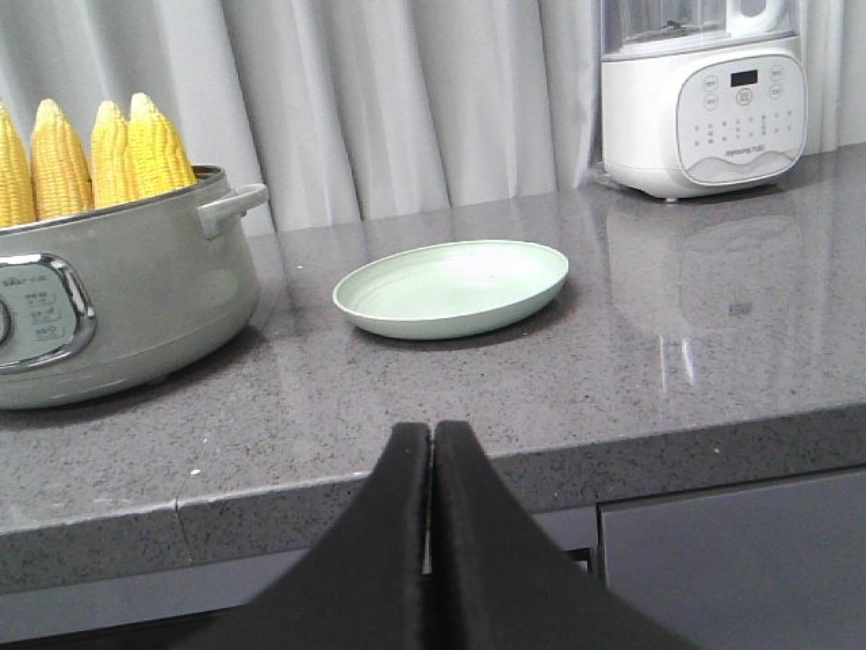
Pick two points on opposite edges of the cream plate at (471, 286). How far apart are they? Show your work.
True span ~ 19.0 cm
Endpoints: (337, 306), (566, 273)
Span in pixels = sqrt((566 - 337)**2 + (306 - 273)**2) = 231 px
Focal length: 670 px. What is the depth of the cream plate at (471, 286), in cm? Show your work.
Depth = focal length * true span / span in pixels = 670 * 19.0 / 231 = 55.1 cm
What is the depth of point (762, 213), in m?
0.71
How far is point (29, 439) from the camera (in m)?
0.45
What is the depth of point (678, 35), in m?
0.79
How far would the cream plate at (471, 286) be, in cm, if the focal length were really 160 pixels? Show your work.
Depth = focal length * true span / span in pixels = 160 * 19.0 / 231 = 13.2 cm
